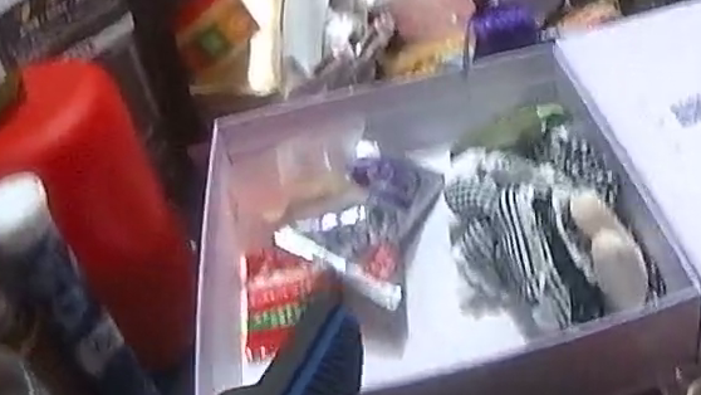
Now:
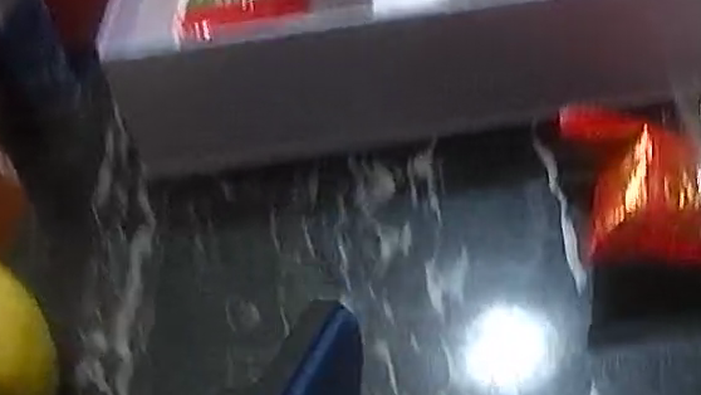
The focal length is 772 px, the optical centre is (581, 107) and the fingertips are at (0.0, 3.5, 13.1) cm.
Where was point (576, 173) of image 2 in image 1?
out of view
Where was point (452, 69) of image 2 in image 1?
out of view
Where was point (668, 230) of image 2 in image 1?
out of view
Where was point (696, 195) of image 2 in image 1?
out of view
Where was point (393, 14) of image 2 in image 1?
[431, 368]
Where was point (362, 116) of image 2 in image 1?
out of view
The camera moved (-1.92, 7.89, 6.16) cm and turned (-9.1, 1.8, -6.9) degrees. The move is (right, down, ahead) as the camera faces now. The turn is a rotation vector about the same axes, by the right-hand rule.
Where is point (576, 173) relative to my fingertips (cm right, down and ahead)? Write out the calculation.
Same point in image 1: out of view, so can't triangulate
Depth by eye ≈ 26.8 cm
Right of the camera = (x − centre x) × depth ÷ focal length = (576 − 581) × 26.8 ÷ 772 = -0.2 cm
Down from the camera = (y − centre y) × depth ÷ focal length = (173 − 107) × 26.8 ÷ 772 = 2.3 cm
From the fingertips = (right, down, depth) − fingertips = (-0.2, 2.3, 26.8) − (0.0, 3.5, 13.1) = (-0.2, -1.2, 13.7) cm
Is that point where the fingertips would close? no
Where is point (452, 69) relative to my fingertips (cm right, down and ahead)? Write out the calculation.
Same point in image 1: out of view, so can't triangulate
Depth by eye ≈ 25.8 cm
Right of the camera = (x − centre x) × depth ÷ focal length = (452 − 581) × 25.8 ÷ 772 = -4.3 cm
Down from the camera = (y − centre y) × depth ÷ focal length = (69 − 107) × 25.8 ÷ 772 = -1.3 cm
From the fingertips = (right, down, depth) − fingertips = (-4.3, -1.3, 25.8) − (0.0, 3.5, 13.1) = (-4.3, -4.8, 12.7) cm
Is that point where the fingertips would close? no
